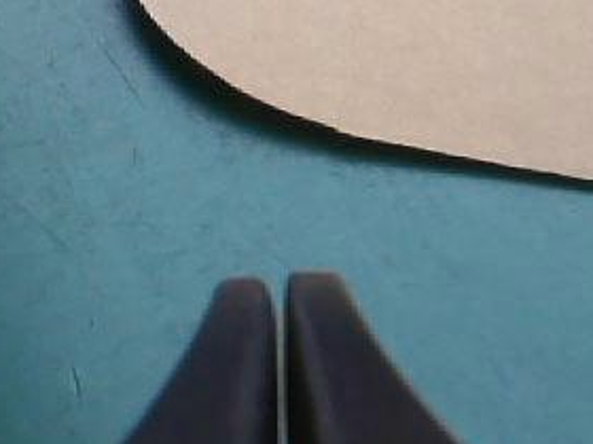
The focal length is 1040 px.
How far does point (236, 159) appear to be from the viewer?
1.017 feet

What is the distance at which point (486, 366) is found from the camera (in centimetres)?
28.0

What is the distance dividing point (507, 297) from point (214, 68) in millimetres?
113

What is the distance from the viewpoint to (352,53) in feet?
1.089

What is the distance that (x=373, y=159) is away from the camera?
0.312 meters

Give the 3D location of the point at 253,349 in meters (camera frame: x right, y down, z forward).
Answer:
(-0.004, 0.012, 0.100)

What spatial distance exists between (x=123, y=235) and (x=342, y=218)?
0.062 meters

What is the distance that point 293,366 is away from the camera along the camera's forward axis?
10.2 centimetres

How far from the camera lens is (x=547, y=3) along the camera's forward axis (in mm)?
345

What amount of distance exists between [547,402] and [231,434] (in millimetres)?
203

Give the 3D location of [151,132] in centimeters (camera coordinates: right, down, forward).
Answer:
(-4.4, -2.7, 31.5)

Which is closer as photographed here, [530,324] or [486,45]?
[530,324]

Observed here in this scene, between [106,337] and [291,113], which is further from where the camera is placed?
[291,113]

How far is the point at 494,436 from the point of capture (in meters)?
0.271

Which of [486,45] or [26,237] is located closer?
[26,237]

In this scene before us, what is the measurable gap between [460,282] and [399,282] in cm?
1.7

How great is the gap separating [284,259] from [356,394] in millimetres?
202

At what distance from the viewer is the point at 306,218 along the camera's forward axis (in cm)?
30.1

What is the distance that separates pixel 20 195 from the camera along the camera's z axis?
30.2 centimetres

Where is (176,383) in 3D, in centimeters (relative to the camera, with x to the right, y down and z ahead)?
(-1.1, 1.4, 9.5)
